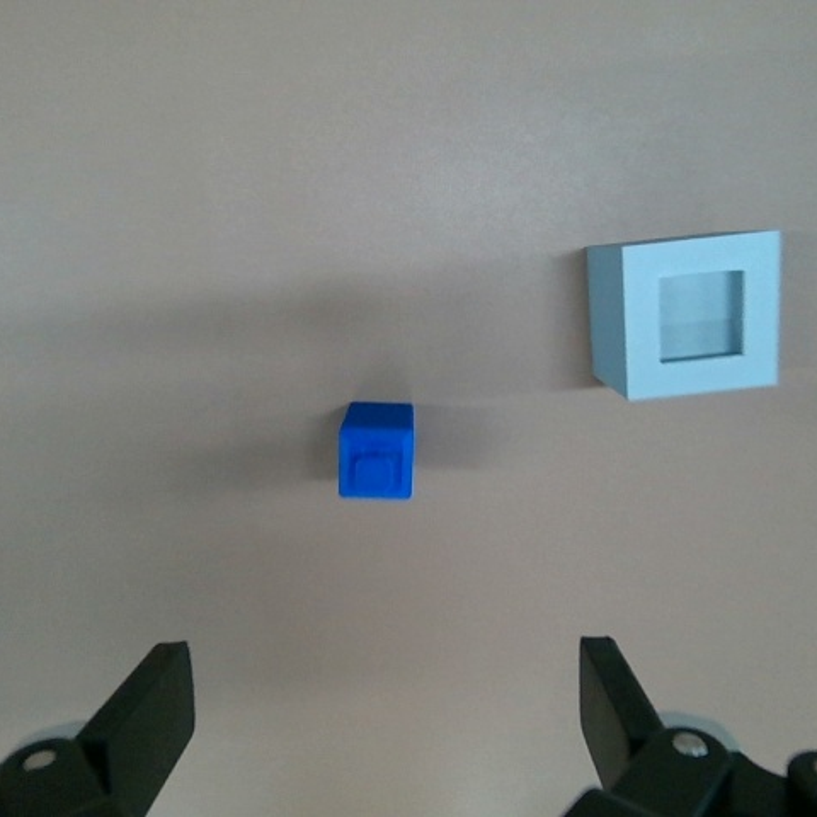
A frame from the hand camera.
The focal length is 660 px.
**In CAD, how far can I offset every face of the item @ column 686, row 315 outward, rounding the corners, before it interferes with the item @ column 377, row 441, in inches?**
4.8 inches

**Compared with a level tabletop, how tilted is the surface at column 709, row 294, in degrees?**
10 degrees

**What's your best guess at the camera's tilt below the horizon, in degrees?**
76 degrees

